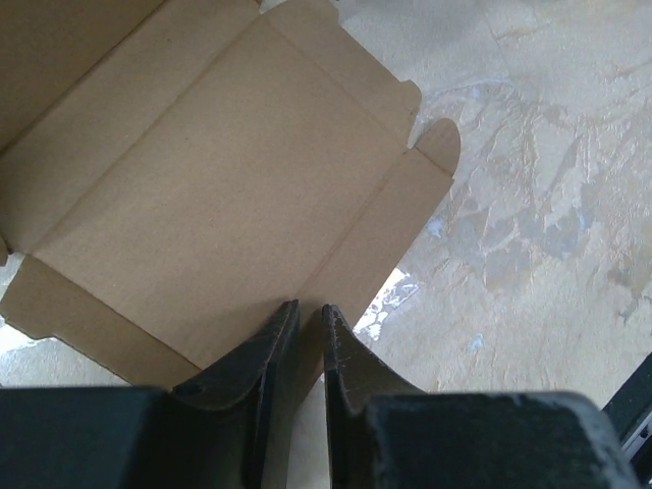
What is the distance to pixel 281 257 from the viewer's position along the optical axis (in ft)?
0.498

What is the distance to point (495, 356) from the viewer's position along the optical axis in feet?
0.582

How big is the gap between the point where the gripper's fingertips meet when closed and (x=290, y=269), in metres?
0.018

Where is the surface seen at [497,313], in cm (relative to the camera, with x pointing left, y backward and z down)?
(-7.5, -17.9, 3.0)

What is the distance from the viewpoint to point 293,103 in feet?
0.519

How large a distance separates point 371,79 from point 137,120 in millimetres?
95

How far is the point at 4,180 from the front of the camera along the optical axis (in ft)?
0.421

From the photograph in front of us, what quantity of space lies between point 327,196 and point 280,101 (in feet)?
0.137

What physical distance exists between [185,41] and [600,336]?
0.229 m

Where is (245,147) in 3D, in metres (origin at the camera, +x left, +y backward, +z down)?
(0.033, -0.151, -0.038)

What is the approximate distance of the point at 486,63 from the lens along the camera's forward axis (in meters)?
0.189

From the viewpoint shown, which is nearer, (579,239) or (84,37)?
(84,37)

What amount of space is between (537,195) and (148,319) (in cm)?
17.9

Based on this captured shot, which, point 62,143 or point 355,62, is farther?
point 355,62

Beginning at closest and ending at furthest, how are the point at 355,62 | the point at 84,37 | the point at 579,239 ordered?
1. the point at 84,37
2. the point at 355,62
3. the point at 579,239

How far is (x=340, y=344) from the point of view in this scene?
102mm

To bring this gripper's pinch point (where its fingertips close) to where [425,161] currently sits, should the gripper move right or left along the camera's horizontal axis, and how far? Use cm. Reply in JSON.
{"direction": "right", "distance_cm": 4.9}

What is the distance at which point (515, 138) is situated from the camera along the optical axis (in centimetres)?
19.0

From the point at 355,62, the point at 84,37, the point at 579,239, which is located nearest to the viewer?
the point at 84,37

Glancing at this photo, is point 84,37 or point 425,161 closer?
point 84,37

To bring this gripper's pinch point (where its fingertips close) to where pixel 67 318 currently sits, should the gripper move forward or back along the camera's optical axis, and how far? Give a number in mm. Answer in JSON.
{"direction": "back", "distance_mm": 18}

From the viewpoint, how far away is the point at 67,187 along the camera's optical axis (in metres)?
0.133

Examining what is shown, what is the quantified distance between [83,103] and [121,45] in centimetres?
2.6

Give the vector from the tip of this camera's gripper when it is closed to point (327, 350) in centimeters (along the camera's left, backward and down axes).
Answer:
(-0.7, 4.8, 0.1)

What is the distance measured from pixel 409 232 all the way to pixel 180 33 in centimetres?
11.8

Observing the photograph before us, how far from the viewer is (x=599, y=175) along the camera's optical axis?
20.3cm

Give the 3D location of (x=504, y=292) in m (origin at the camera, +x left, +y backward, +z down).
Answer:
(-0.079, -0.181, 0.021)
